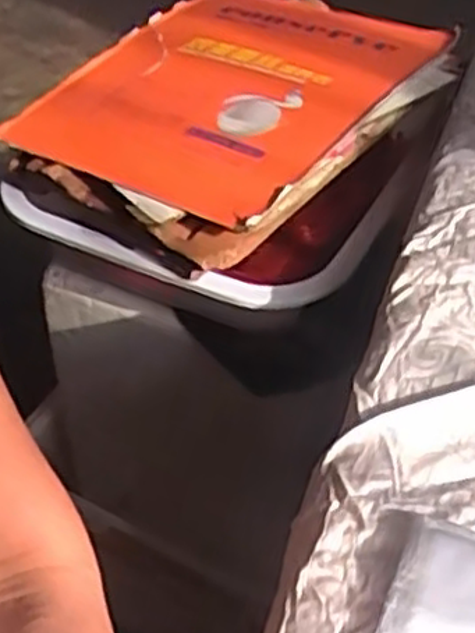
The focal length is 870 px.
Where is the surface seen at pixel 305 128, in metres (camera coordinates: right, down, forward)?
(0.050, -0.140, 0.668)

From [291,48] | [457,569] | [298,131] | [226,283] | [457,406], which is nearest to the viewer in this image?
[457,569]

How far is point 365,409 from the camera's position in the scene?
17.68 inches

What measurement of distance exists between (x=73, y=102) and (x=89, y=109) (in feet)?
0.060

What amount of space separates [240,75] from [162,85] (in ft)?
0.212

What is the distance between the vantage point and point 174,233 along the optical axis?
1.969 ft

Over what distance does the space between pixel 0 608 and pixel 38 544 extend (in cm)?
2.9

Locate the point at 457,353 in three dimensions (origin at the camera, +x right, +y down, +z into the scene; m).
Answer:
(0.116, 0.020, 0.470)

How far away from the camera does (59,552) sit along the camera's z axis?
327mm

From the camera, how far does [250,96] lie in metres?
0.686

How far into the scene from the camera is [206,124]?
26.32 inches

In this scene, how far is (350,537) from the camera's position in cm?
38.9

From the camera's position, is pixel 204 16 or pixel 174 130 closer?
pixel 174 130

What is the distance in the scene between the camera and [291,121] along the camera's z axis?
0.672 metres

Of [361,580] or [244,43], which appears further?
[244,43]

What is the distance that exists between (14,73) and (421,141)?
121.3cm

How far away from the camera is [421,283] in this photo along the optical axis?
512 millimetres

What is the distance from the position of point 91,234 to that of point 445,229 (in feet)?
0.815

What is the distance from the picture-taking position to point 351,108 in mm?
679

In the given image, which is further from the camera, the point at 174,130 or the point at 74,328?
the point at 74,328

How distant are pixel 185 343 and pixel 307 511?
0.283 metres

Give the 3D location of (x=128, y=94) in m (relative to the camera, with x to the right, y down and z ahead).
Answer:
(-0.086, -0.175, 0.697)

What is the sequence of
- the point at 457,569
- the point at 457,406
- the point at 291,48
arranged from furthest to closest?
the point at 291,48 → the point at 457,406 → the point at 457,569
